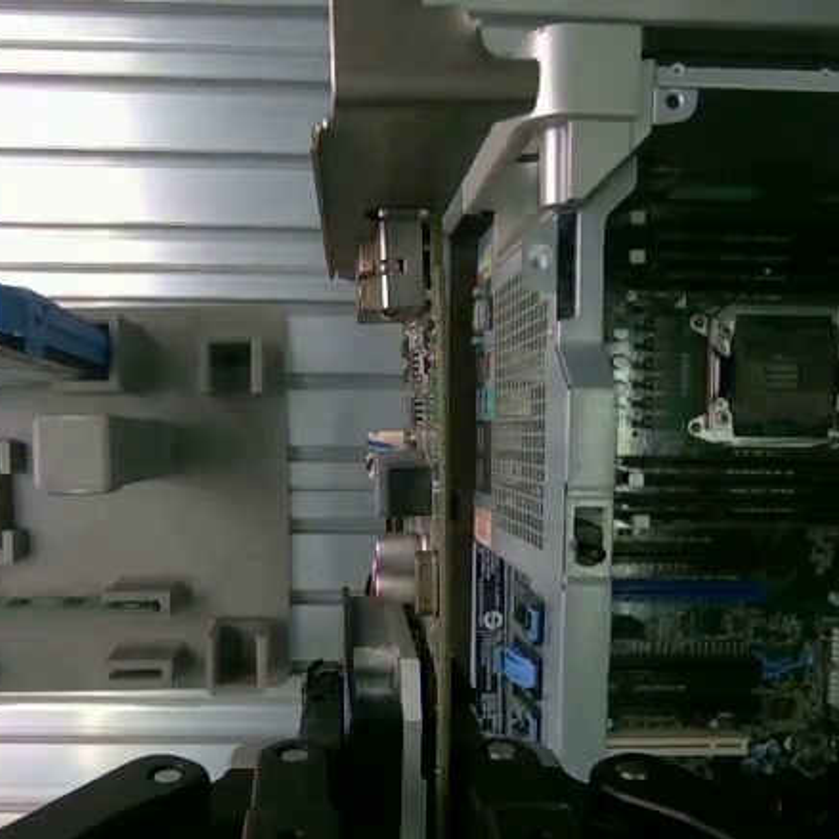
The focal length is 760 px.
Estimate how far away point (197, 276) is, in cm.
40.8
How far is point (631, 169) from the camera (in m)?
0.259
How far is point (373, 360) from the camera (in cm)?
41.2
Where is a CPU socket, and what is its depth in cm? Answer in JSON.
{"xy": [780, 362], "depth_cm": 39.7}
